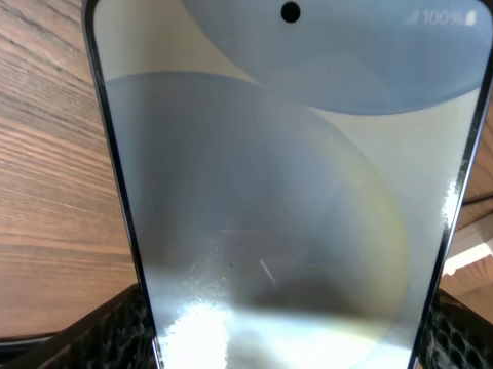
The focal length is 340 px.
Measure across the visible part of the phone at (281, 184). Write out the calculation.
Actual size ≈ 7.4 cm
Opposite edges: (118, 184), (464, 184)
Size in the image = 464 − 118 = 346 px
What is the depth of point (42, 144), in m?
0.141
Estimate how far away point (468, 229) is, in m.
0.350
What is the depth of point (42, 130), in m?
0.135
